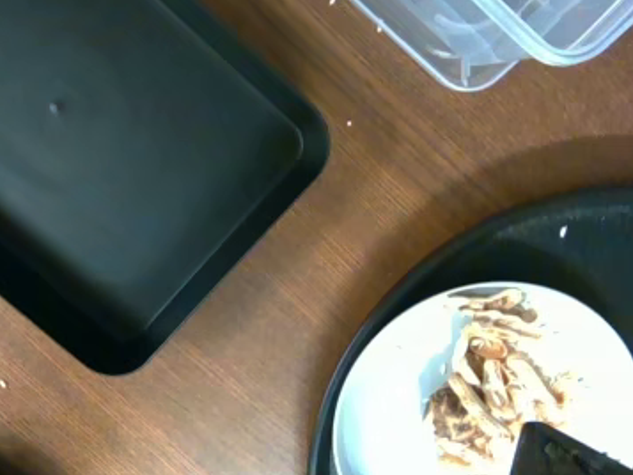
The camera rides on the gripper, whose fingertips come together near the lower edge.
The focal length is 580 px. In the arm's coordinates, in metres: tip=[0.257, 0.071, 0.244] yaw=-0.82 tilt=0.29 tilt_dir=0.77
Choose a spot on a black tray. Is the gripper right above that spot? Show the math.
Black tray: pixel (41, 128)
Spot straight below the gripper: (242, 241)
Offset right in the picture ≈ -0.120 m
Offset up in the picture ≈ 0.064 m
Picture right, in the arm's axes = (cos(yaw), sin(yaw)) = (cos(-0.82), sin(-0.82)) = (0.682, -0.731)
Picture up, in the arm's axes = (-sin(yaw), cos(yaw)) = (0.731, 0.682)
Move = offset right · picture right + offset up · picture up = -0.120 · (0.682, -0.731) + 0.064 · (0.731, 0.682) = (-0.035, 0.131) m
Goal = tip + move = (0.257, 0.071) + (-0.035, 0.131) = (0.222, 0.202) m
Distance to move = √((-0.035)² + 0.131²) = 0.136 m
Lined up (within 0.02 m)? 0.136 ≥ 0.02, so no
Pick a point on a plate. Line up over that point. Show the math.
Plate: pixel (398, 412)
Spot straight below the gripper: (242, 241)
Offset right in the picture ≈ 0.099 m
Offset up in the picture ≈ -0.108 m
Picture right, in the arm's axes = (cos(yaw), sin(yaw)) = (cos(-0.82), sin(-0.82)) = (0.682, -0.731)
Picture up, in the arm's axes = (-sin(yaw), cos(yaw)) = (0.731, 0.682)
Move = offset right · picture right + offset up · picture up = 0.099 · (0.682, -0.731) + (-0.108) · (0.731, 0.682) = (-0.011, -0.146) m
Goal = tip + move = (0.257, 0.071) + (-0.011, -0.146) = (0.246, -0.075) m
Distance to move = √((-0.011)² + (-0.146)²) = 0.146 m
Lined up to begin with (within 0.02 m)? 0.146 ≥ 0.02, so no
